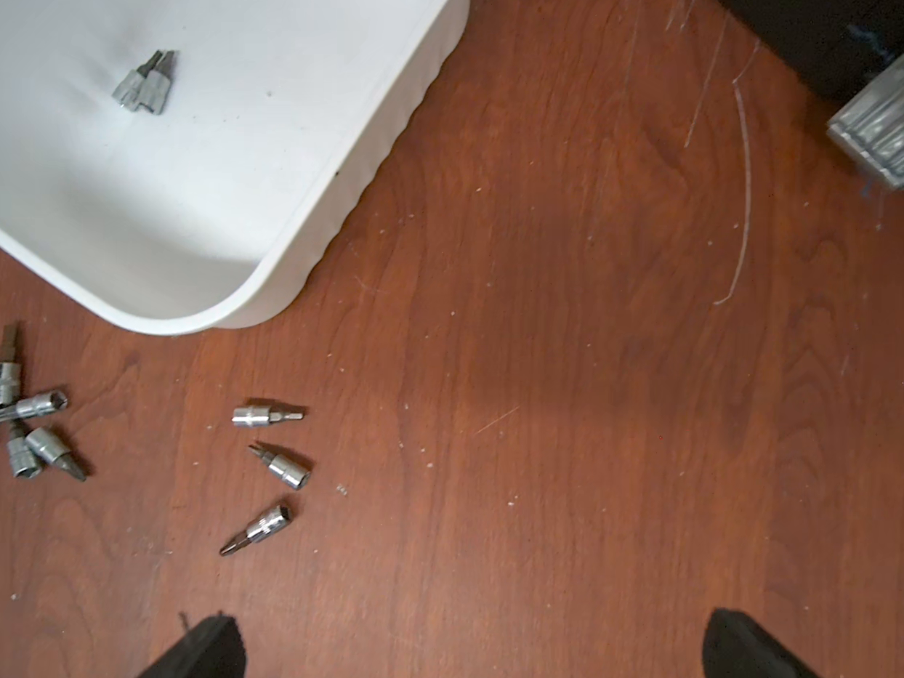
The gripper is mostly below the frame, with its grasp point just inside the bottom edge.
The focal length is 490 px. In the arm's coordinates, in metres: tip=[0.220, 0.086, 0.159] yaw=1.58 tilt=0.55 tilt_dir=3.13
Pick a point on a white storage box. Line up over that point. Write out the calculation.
White storage box: at (177, 215)
Where the gripper would land: (478, 505)
Error right in the image ~ -0.158 m
Error up in the image ~ 0.137 m
Image right, in the arm's axes = (cos(yaw), sin(yaw)) = (cos(1.58), sin(1.58)) = (-0.009, 1.000)
Image up, in the arm's axes = (-sin(yaw), cos(yaw)) = (-1.000, -0.009)
Move = error right * image right + error up * image up = -0.158 * (-0.009, 1.000) + 0.137 * (-1.000, -0.009) = (-0.136, -0.159) m
Target = tip + move = (0.220, 0.086) + (-0.136, -0.159) = (0.084, -0.073) m
Length of the move = sqrt((-0.136)**2 + (-0.159)**2) = 0.209 m
Lined up to begin with (within 0.02 m)? 0.209 >= 0.02, so no
